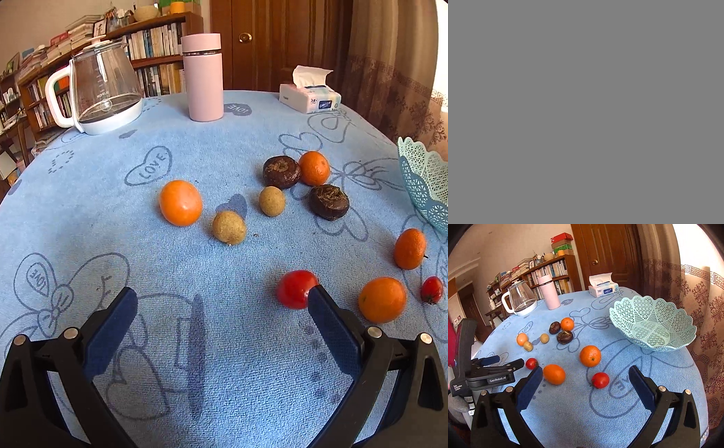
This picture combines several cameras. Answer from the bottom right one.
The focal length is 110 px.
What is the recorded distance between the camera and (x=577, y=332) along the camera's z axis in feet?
0.93

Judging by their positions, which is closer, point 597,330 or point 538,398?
point 538,398

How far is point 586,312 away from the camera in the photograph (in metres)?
0.36

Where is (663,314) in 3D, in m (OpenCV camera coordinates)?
(0.228, -0.067, 0.243)

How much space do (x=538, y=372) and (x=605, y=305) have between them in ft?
1.14

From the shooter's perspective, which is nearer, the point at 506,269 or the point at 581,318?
the point at 581,318

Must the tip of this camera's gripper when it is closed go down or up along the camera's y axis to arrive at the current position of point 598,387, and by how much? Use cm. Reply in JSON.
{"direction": "down", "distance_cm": 3.9}

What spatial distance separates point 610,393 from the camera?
14.4 centimetres

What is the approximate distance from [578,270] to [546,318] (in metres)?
1.14

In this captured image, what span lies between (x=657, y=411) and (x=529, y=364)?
0.749 feet

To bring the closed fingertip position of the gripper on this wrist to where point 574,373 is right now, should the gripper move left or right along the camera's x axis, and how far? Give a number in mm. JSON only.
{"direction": "left", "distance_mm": 21}

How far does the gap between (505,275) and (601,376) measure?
2.18m

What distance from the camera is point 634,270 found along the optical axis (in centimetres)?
98.6

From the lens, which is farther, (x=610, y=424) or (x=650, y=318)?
(x=650, y=318)

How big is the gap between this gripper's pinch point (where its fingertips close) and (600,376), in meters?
0.04

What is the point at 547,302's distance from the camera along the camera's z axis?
1.460 feet

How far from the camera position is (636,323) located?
26.1 centimetres

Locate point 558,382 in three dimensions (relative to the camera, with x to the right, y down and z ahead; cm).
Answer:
(-4.4, 7.6, 16.2)

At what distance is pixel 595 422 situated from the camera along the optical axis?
0.11 meters

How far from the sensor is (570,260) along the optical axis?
1020 mm

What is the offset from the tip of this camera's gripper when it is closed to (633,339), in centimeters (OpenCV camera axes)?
(7.5, -3.3, 2.4)

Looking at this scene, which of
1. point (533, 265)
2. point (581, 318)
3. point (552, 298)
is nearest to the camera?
point (581, 318)

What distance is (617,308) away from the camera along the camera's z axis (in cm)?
25.8

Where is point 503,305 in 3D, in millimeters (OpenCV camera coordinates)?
(-1687, -649, 1630)

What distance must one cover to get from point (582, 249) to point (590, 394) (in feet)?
4.81

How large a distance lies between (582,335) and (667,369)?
0.691 ft

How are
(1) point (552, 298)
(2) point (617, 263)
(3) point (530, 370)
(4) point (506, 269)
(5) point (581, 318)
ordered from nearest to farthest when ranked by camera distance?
(3) point (530, 370) → (5) point (581, 318) → (1) point (552, 298) → (2) point (617, 263) → (4) point (506, 269)
